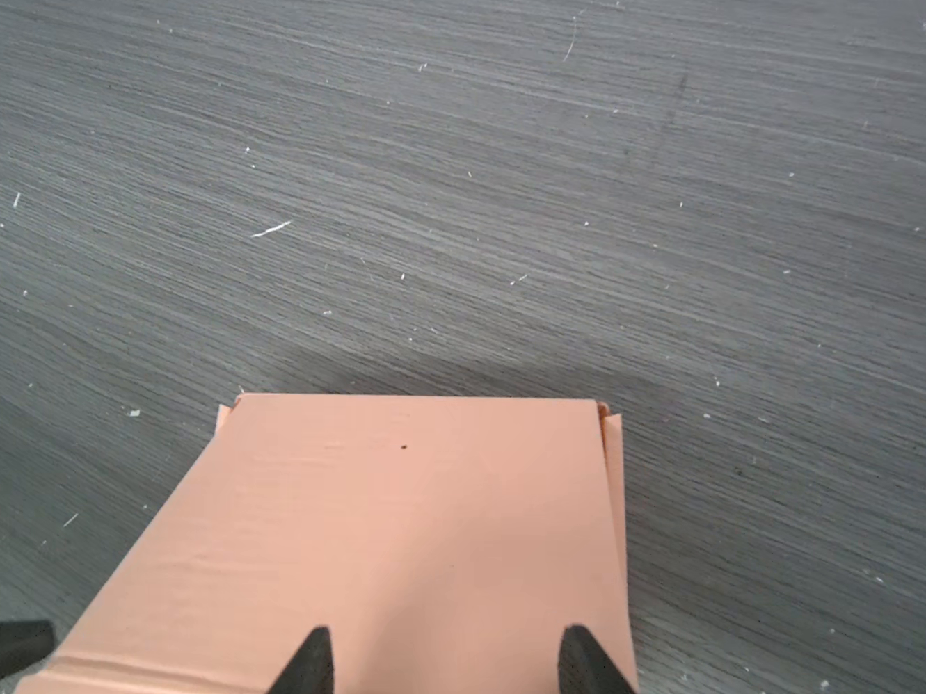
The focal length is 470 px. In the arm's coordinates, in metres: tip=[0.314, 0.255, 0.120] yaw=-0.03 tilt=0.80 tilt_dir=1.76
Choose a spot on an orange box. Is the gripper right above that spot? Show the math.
Orange box: at (421, 524)
Where the gripper would land: (459, 634)
Error right in the image ≈ -0.014 m
Error up in the image ≈ 0.024 m
Image right, in the arm's axes = (cos(yaw), sin(yaw)) = (cos(-0.03), sin(-0.03)) = (1.000, -0.030)
Image up, in the arm's axes = (-sin(yaw), cos(yaw)) = (0.030, 1.000)
Move = error right * image right + error up * image up = -0.014 * (1.000, -0.030) + 0.024 * (0.030, 1.000) = (-0.013, 0.024) m
New position = tip + move = (0.314, 0.255) + (-0.013, 0.024) = (0.301, 0.279) m
Distance to move = sqrt((-0.013)^2 + 0.024^2) = 0.027 m
Lined up (within 0.02 m)? 0.027 >= 0.02, so no
